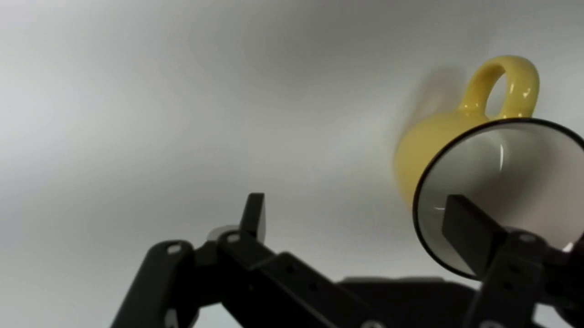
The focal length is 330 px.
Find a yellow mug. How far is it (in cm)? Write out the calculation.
Position in the image: (429, 137)
Endpoints: (395, 177), (534, 68)
Apparent size = √((534 - 395)² + (177 - 68)²) = 177 px
True size ≈ 11.0 cm
Depth = focal length × true size / apparent size = 330 × 11.0 / 177 = 20.5 cm
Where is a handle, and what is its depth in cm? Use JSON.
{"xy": [513, 66], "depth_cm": 17.7}
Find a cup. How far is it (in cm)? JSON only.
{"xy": [505, 160], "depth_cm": 24.3}
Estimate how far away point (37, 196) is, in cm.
30.4
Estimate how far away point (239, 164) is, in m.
0.276
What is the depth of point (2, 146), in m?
0.293
